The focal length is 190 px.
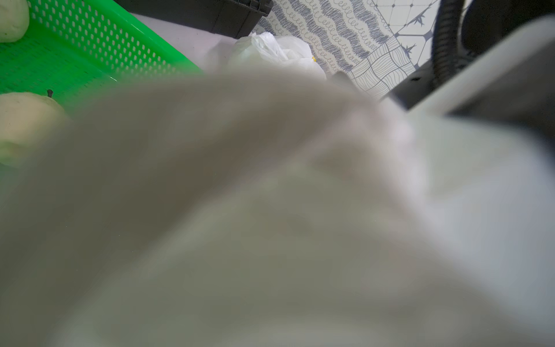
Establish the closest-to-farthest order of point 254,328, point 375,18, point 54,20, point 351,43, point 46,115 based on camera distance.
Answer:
1. point 254,328
2. point 46,115
3. point 54,20
4. point 375,18
5. point 351,43

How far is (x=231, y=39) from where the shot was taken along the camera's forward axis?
51.6 cm

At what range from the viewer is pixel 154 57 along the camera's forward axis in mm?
285

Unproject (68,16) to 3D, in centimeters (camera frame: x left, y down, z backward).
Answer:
(27.1, -18.9, -25.7)

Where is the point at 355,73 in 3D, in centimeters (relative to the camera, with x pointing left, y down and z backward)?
(-27.3, -29.5, -64.6)

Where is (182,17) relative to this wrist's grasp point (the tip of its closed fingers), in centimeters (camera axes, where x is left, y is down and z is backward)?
(19.2, -34.9, -31.6)

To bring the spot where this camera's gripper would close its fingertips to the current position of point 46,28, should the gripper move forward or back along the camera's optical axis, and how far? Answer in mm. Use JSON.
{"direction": "forward", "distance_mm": 172}

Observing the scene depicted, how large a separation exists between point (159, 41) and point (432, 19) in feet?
2.076

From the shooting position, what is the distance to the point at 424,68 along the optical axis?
0.404ft

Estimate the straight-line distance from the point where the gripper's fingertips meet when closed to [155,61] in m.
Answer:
0.329

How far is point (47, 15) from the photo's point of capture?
258 mm

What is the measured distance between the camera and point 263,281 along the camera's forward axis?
5.1 centimetres

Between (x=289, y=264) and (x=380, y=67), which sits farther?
(x=380, y=67)

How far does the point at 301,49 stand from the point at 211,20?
22.3 cm

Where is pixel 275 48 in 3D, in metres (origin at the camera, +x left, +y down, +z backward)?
(-0.003, -0.200, -0.345)

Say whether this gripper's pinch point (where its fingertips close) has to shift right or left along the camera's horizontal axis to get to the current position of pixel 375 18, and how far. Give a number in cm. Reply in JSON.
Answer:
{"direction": "right", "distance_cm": 27.8}

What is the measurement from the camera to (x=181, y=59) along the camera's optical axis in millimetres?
288

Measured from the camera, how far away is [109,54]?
0.944 feet

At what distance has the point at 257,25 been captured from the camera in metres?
0.632

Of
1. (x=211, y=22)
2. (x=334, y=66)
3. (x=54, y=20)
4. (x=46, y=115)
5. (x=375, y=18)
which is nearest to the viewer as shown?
(x=46, y=115)

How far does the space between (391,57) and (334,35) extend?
0.181 m

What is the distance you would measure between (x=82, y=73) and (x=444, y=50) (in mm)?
415

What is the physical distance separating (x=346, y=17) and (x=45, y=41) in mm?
633

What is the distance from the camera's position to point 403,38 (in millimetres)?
539

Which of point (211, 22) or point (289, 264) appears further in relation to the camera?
point (211, 22)

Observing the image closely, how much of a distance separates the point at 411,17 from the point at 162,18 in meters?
0.597
